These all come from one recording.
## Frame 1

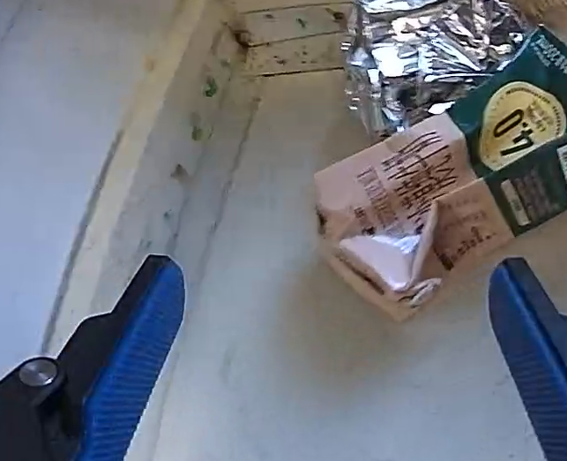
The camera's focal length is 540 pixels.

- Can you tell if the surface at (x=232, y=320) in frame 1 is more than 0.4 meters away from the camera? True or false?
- False
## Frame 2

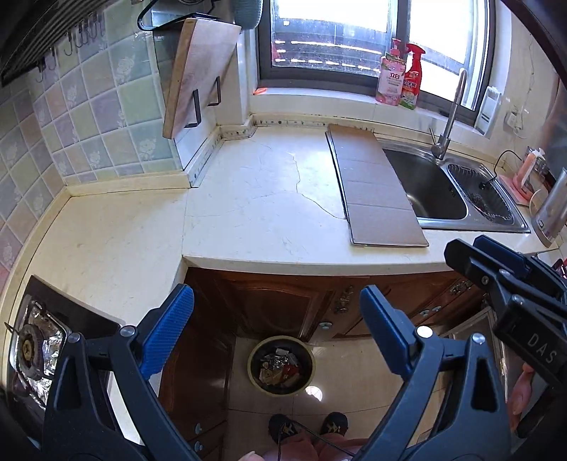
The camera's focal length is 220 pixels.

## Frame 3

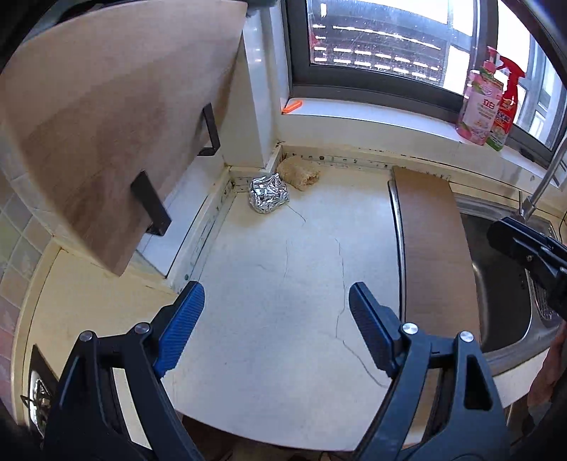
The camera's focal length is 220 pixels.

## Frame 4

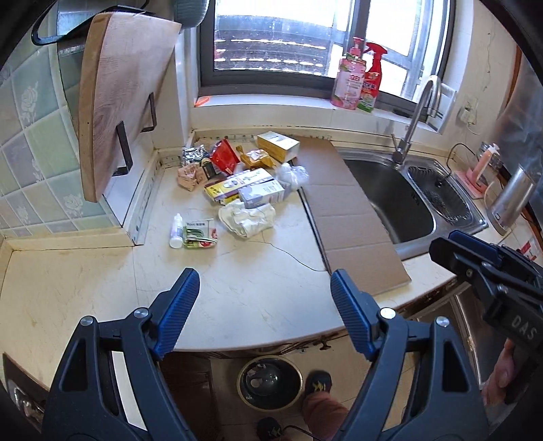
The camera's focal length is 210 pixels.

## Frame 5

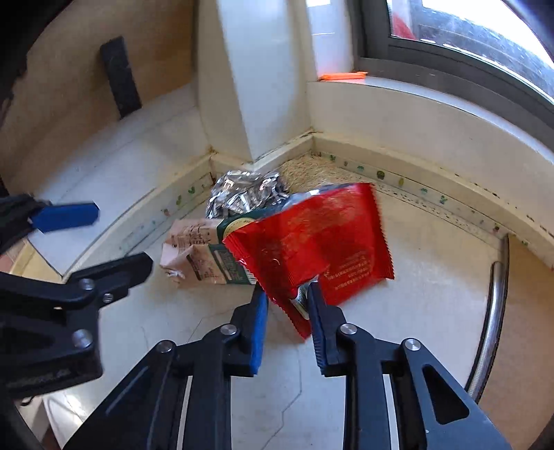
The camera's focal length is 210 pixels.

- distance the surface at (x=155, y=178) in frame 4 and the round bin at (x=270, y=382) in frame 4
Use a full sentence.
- The 3D distance between the surface at (x=155, y=178) in frame 4 and the round bin at (x=270, y=382) in frame 4 comes to 0.99 meters.
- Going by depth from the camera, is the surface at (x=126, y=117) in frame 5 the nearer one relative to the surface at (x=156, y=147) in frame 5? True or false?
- True
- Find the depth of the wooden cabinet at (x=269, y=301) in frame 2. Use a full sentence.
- Looking through the camera, the wooden cabinet at (x=269, y=301) in frame 2 is about 0.50 meters away.
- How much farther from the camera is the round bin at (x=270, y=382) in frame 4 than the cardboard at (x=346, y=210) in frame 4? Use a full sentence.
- Compared with the cardboard at (x=346, y=210) in frame 4, the round bin at (x=270, y=382) in frame 4 is farther from the lens by 0.31 meters.
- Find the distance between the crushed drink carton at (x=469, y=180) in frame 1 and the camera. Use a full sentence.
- Along the camera's viewing axis, the crushed drink carton at (x=469, y=180) in frame 1 is 0.16 meters out.
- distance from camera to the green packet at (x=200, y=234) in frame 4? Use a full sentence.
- The distance from the camera to the green packet at (x=200, y=234) in frame 4 comes out to 0.35 meters.
